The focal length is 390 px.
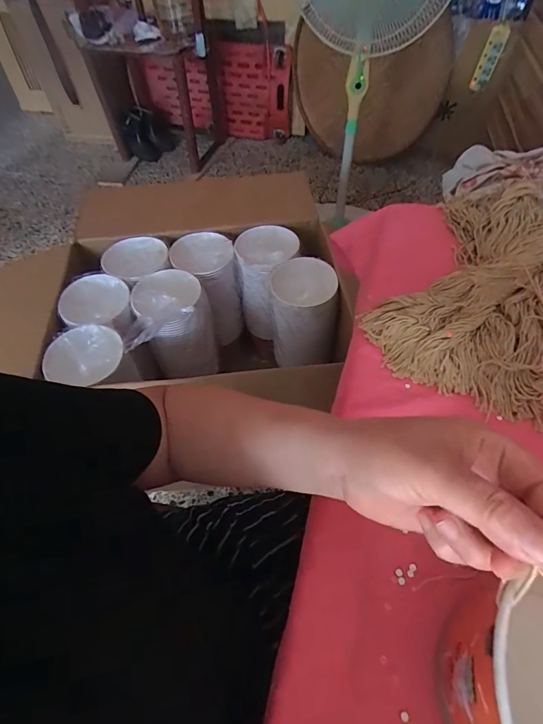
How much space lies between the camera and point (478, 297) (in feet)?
1.345

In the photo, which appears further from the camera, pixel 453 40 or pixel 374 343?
pixel 453 40

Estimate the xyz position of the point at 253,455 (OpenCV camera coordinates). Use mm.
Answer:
(-13, 66, 277)

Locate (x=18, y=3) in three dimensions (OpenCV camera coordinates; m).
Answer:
(-1.253, -1.779, 1.939)

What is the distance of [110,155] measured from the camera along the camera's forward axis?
218.9 centimetres

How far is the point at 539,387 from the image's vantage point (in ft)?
1.237

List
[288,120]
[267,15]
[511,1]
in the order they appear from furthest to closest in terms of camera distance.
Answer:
[288,120]
[267,15]
[511,1]

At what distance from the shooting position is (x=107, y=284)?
96.5 cm

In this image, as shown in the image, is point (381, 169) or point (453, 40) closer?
point (453, 40)

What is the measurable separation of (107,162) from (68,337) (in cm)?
170.8

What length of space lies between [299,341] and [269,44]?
1.807 m

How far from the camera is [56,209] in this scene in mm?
1925

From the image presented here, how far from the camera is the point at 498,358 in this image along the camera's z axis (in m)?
0.385

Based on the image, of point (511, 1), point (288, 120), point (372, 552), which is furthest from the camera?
point (288, 120)

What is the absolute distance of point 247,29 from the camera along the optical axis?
2064 mm

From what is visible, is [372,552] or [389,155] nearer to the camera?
[372,552]

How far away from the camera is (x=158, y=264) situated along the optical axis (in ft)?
3.220

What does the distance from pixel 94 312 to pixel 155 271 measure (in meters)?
0.176

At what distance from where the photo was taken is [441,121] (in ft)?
6.355

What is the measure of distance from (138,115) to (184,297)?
1.948 metres

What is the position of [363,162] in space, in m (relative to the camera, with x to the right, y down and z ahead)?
(0.496, -1.072, 2.105)

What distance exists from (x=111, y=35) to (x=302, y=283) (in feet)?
5.373

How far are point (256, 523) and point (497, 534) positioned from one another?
1.315ft
